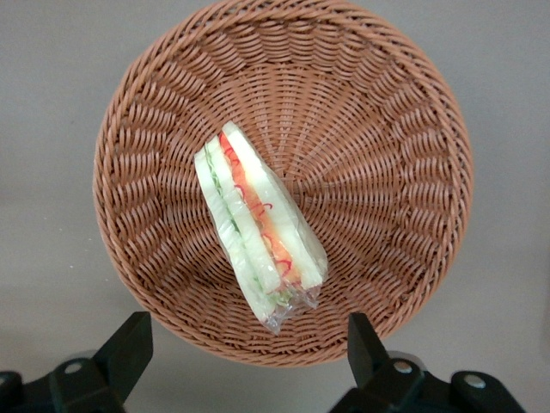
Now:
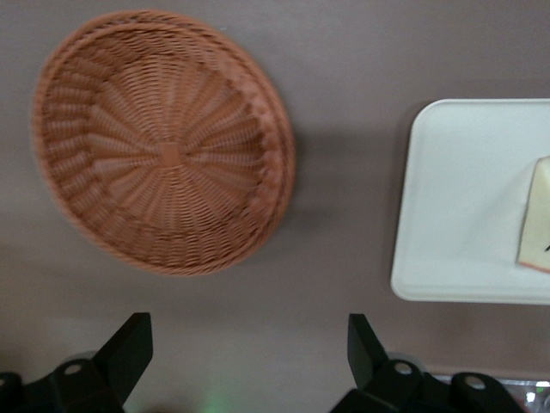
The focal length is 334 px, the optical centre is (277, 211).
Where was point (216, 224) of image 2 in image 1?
[332, 288]
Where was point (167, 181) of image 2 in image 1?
hidden
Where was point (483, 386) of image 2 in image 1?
on the gripper
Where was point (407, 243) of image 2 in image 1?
out of view
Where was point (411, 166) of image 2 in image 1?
out of view
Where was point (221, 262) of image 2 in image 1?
hidden
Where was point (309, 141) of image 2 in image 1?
hidden
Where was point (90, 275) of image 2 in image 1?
hidden
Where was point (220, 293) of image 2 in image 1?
[324, 384]
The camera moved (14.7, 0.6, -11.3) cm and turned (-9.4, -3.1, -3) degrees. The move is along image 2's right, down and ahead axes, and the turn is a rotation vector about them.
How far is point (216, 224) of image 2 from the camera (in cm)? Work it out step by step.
Match in image 1: (332, 288)
Lens distortion: small
With the camera's turn undone = (332, 288) rotated by (9.4, 3.1, 3) degrees = (347, 236)
Shift in x = 347 - 216 = 131 px
Pixels from centre = 347 - 277 = 70 px
Depth = (focal length * move right - pixels from centre * move ahead) / shift = (334 * 14.7 - 70 * (-11.3)) / 131 = (4909.8 - (-791)) / 131 = 5700.8 / 131 = 43.5 cm
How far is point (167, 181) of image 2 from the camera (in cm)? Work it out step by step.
Match in image 1: hidden, so can't triangulate
Depth by eye ~ 41.7 cm
